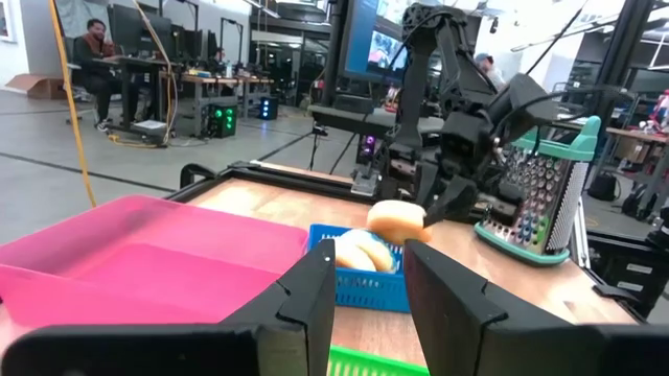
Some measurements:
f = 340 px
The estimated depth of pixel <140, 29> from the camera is 3669 millimetres.
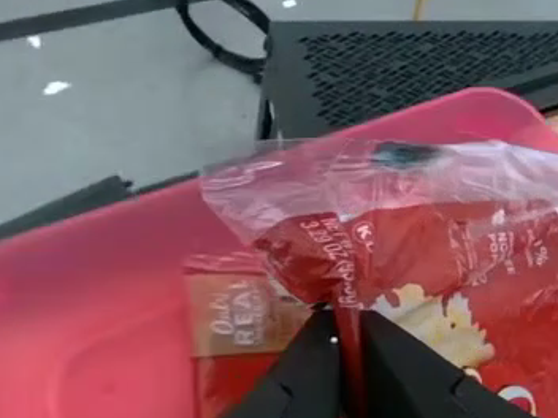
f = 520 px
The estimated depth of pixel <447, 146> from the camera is 136 millimetres.
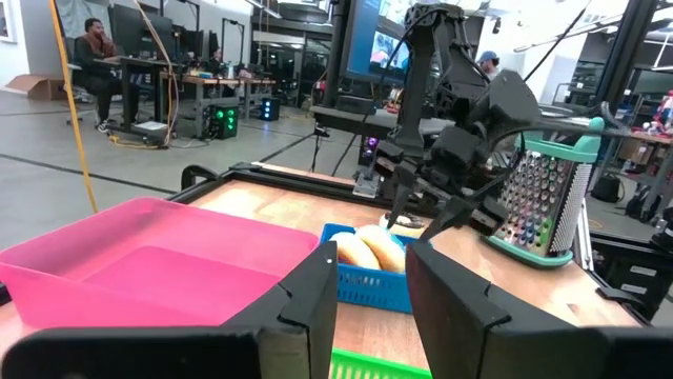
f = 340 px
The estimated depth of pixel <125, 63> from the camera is 3594 millimetres.
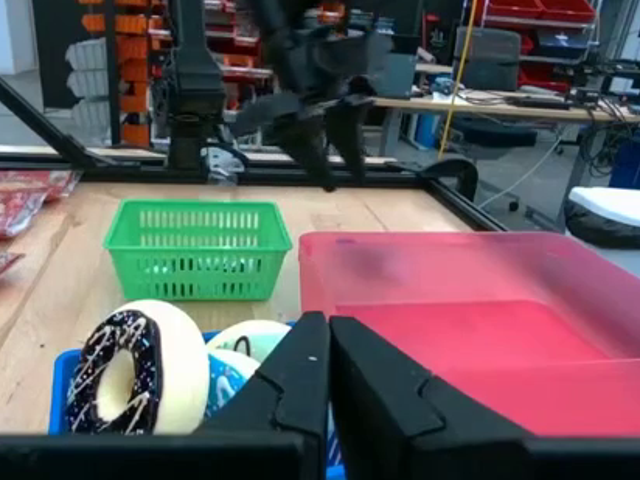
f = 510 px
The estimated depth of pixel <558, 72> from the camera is 3246 millimetres.
